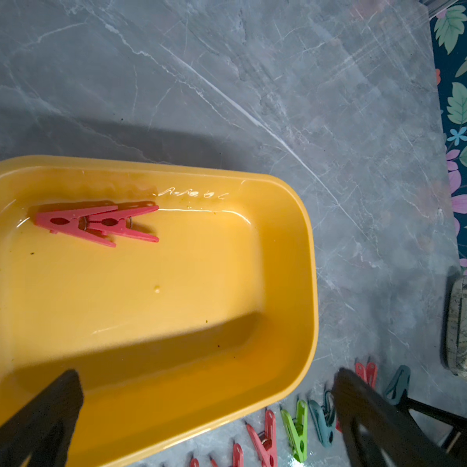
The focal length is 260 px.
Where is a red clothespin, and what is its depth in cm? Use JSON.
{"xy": [88, 222], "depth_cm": 19.5}
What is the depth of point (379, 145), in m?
0.40
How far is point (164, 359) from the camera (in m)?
0.22
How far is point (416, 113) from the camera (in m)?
0.46
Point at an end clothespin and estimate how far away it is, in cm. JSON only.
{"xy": [296, 427], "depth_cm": 28.3}
